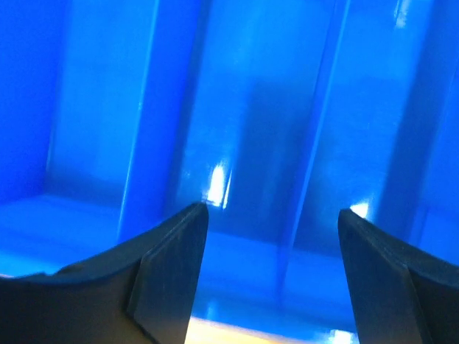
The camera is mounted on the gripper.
Query: Horizontal alignment with the blue bin at <250, 141> requires moving which way, left or right?
Result: left
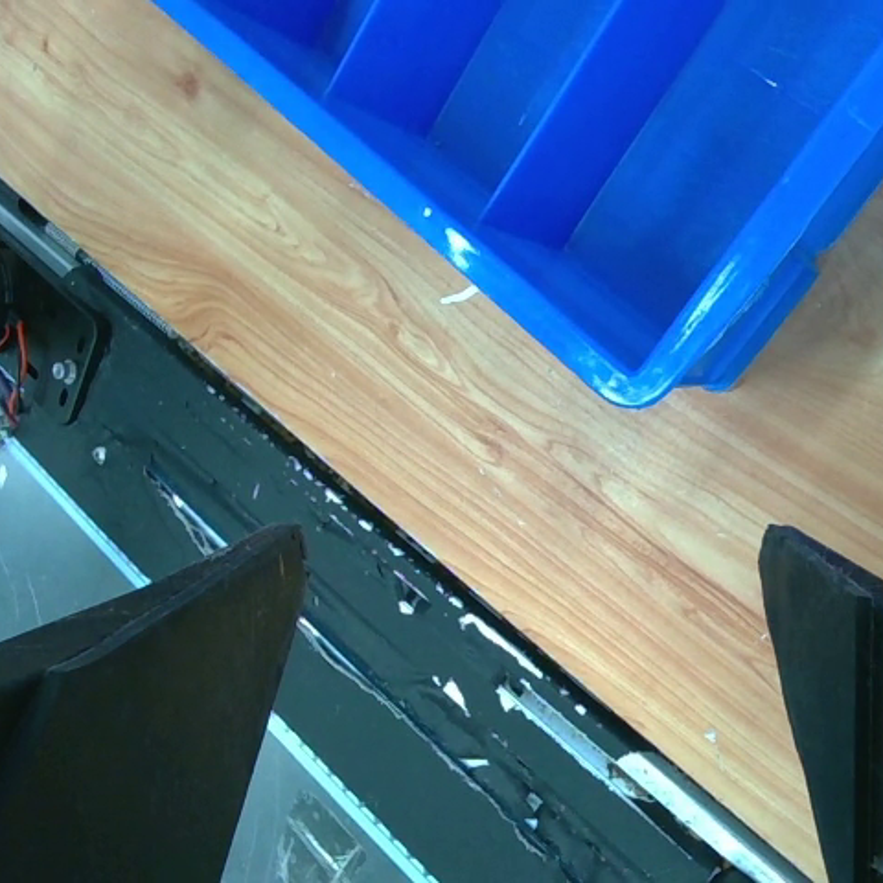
Query: Horizontal alignment with the black rail at <398, 626> requires moving which way, left or right?
Result: left
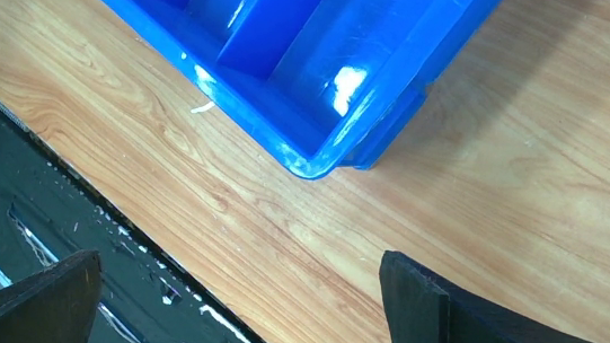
Query: Horizontal alignment with the black rail at <157, 301> requires moving which way, left or right?
Result: left
